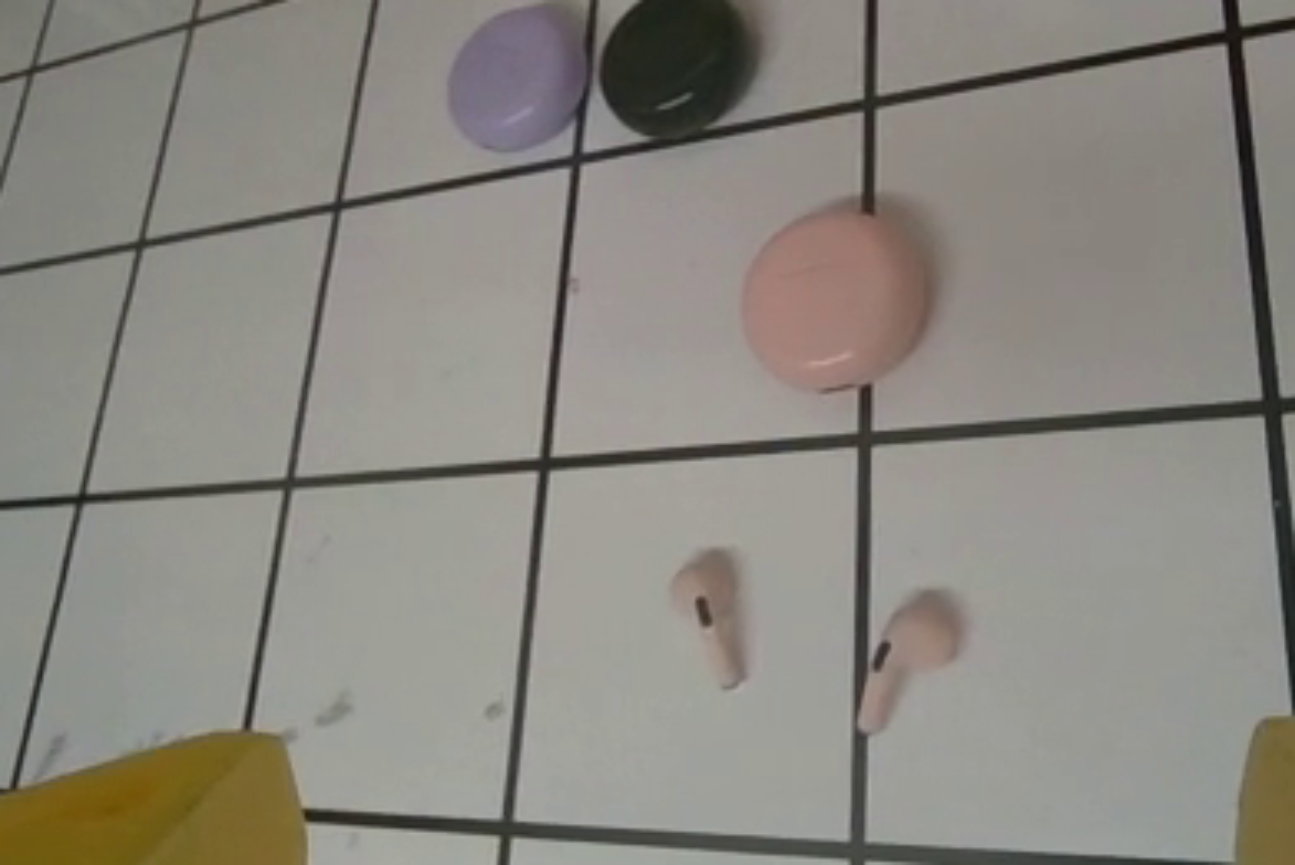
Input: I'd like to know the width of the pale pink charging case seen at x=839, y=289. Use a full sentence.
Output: The true width of the pale pink charging case seen at x=839, y=289 is 4.8 cm.
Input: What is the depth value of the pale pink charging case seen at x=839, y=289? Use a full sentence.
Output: Seen from the camera, the pale pink charging case seen at x=839, y=289 lies at a depth of 33.8 cm.
